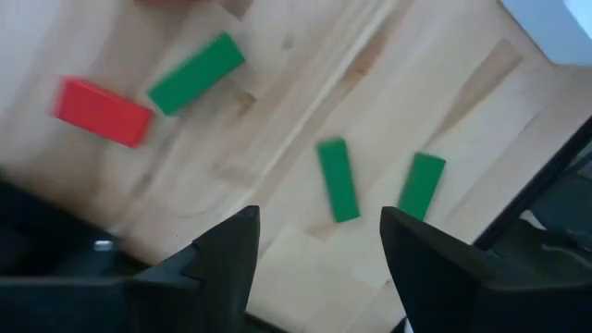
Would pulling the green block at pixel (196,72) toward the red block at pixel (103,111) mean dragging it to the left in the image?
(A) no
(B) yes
(B) yes
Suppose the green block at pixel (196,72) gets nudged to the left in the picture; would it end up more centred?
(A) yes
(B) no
(B) no
